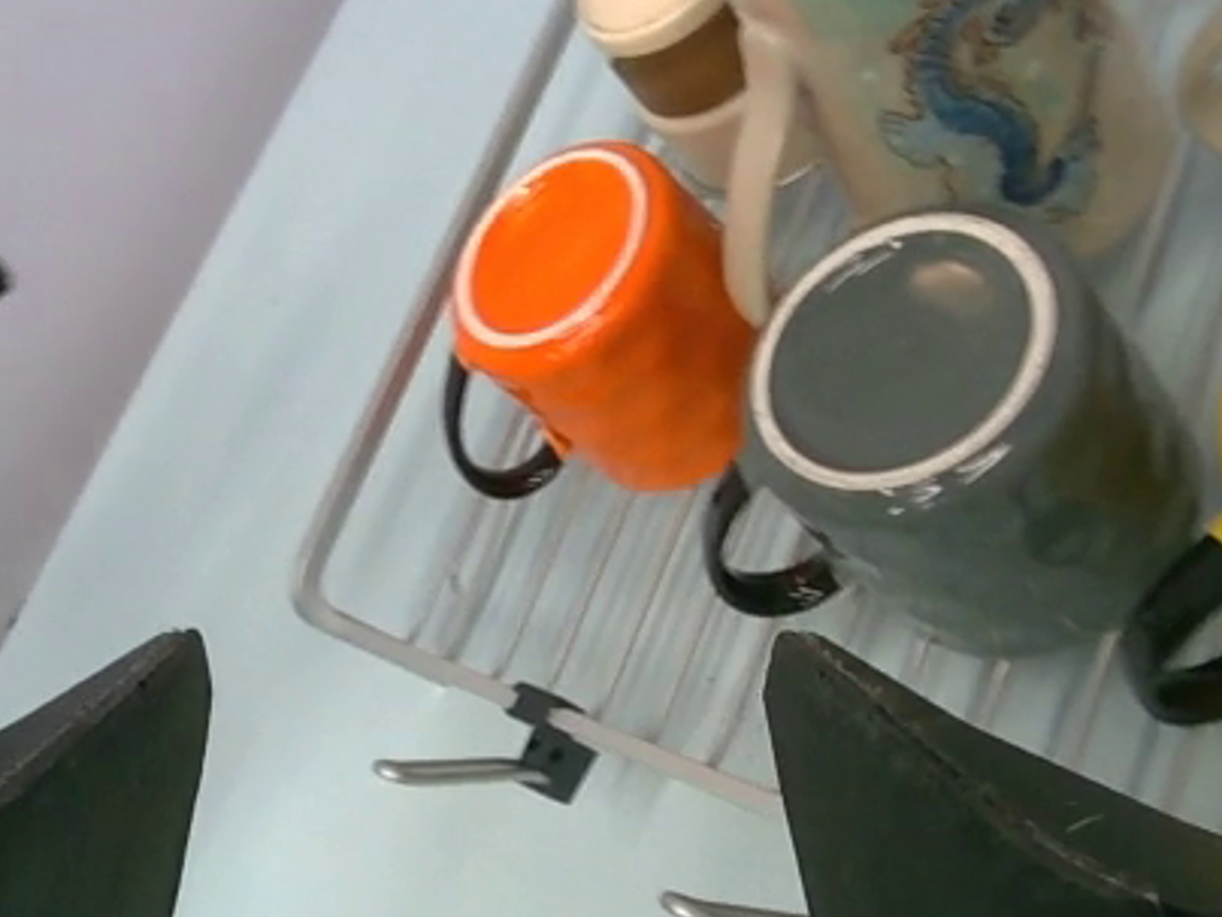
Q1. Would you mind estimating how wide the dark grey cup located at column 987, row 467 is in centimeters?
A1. 10.6

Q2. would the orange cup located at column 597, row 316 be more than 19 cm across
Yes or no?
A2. no

